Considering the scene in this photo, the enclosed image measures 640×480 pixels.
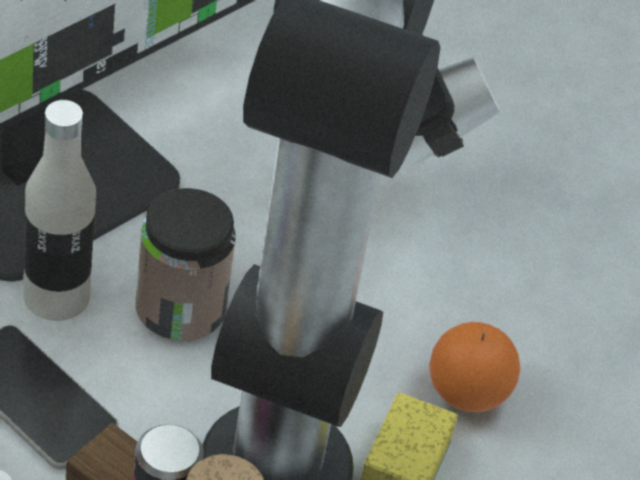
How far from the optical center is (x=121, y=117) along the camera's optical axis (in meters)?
2.05

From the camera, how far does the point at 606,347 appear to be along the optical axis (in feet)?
6.30

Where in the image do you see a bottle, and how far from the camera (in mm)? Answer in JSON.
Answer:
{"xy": [59, 221], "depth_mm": 1767}

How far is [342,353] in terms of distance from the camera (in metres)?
1.58

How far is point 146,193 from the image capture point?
196.8cm

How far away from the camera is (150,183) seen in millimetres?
1977

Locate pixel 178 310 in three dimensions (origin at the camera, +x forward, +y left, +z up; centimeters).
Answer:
(182.7, 12.4, -6.2)

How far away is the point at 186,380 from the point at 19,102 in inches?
11.40

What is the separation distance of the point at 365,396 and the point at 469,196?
0.28 m

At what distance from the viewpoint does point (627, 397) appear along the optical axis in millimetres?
1883

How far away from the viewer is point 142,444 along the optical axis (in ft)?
5.31

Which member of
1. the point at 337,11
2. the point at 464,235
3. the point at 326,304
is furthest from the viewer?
the point at 464,235

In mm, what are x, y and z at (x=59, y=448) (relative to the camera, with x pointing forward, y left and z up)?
(1760, 220, -176)

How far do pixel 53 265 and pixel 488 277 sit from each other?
42.0cm

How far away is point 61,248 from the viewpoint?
179.2cm

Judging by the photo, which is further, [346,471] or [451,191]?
[451,191]

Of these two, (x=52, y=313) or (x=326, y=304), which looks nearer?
(x=326, y=304)

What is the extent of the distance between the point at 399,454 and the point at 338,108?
0.47m
